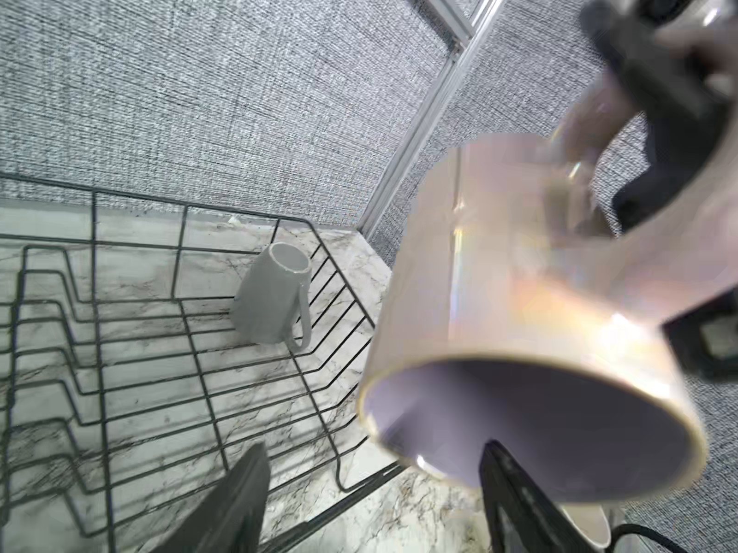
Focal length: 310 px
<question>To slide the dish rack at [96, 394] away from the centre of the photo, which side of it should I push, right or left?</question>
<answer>right</answer>
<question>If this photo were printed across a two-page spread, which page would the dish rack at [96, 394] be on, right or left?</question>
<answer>left</answer>
